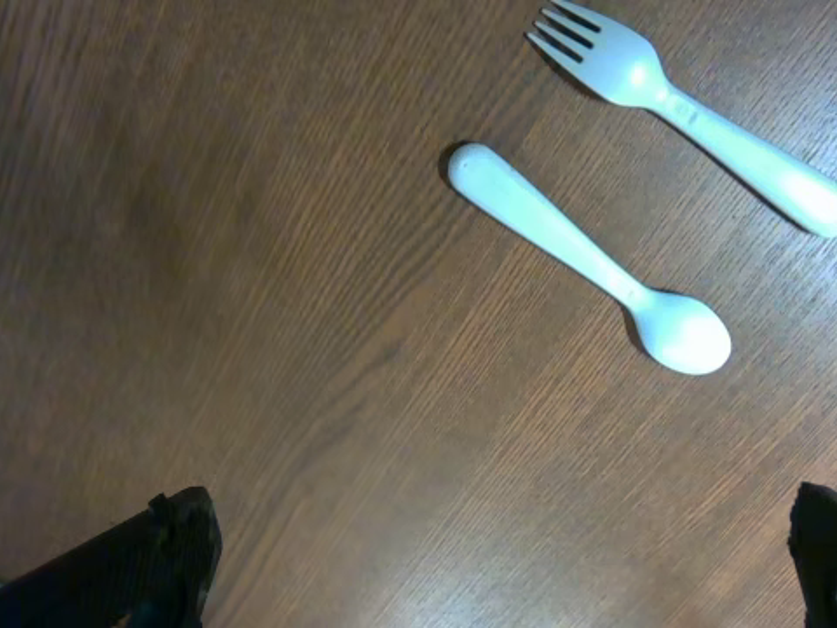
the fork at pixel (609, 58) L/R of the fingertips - right
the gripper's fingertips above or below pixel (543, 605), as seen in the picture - above
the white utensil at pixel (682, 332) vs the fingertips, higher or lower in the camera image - higher
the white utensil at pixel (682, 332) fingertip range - 188 mm
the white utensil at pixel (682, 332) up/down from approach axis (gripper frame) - down: 45 mm
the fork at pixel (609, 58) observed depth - 217 mm
